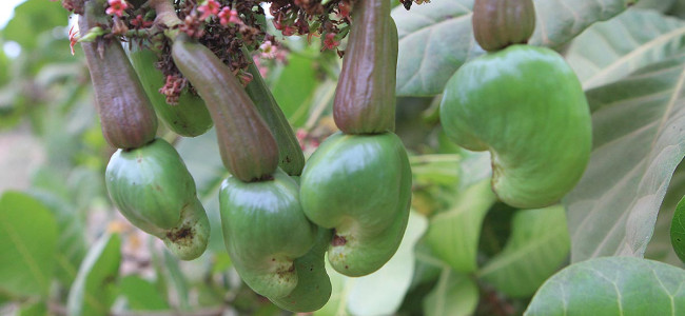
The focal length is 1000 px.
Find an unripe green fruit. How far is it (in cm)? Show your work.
Position in the image: (521, 121)
Edge pixels: (481, 58), (567, 191)
Size in the image = √((567 − 481)² + (191 − 58)²) = 158 px
Physical size ≈ 3.7 cm
Distance = focal length × physical size / size in the image = 1000 × 3.7 / 158 = 23.4 cm
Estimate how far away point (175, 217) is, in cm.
24.6
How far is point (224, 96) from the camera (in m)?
0.24
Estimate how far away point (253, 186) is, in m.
0.24
